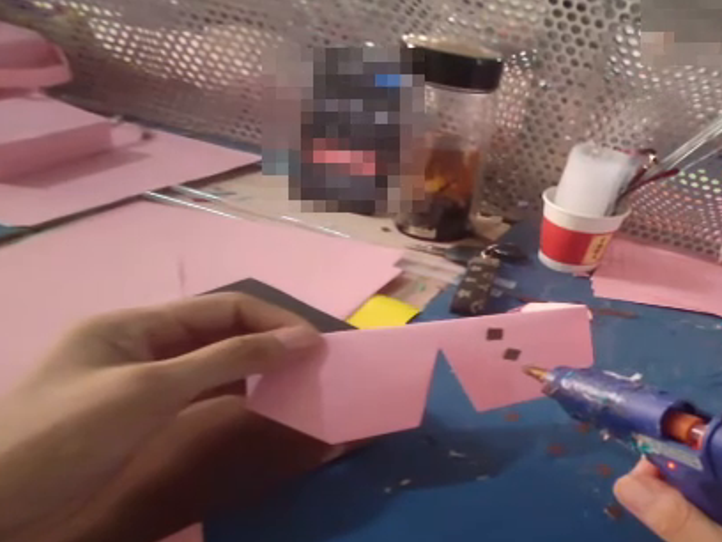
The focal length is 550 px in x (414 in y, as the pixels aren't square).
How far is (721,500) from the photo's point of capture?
0.165m

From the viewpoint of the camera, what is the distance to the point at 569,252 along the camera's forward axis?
17.07 inches

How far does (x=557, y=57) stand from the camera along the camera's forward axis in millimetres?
425

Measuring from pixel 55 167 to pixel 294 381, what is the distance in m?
0.419

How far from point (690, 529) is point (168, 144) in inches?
24.50

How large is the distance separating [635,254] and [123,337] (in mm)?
383

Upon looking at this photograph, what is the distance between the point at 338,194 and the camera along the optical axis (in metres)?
0.555

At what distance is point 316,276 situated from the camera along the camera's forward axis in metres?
0.438

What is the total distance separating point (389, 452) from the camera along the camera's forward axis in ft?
0.938

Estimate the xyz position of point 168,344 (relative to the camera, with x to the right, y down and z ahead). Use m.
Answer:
(-0.067, 0.039, 0.269)

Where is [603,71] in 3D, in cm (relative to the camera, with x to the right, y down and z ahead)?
(17.8, -21.0, 41.4)

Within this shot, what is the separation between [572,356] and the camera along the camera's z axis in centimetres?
25.6

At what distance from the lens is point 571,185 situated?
39.1 cm

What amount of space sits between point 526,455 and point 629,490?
0.287ft

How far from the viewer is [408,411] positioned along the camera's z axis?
25.4 cm

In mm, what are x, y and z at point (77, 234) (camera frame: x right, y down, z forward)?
(-175, -31, 507)
